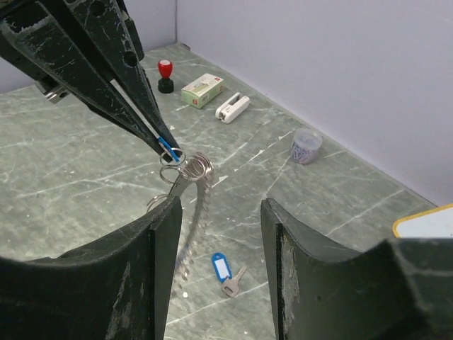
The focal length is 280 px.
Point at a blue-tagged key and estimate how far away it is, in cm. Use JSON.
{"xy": [221, 265], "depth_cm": 43.2}
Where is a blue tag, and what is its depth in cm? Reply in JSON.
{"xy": [165, 145], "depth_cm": 19.0}
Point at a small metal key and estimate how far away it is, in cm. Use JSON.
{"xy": [230, 286], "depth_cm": 41.3}
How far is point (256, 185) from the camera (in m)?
0.552
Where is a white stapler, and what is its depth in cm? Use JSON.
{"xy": [238, 103], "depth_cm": 67.9}
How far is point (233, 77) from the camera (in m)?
0.815
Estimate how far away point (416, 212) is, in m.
0.563
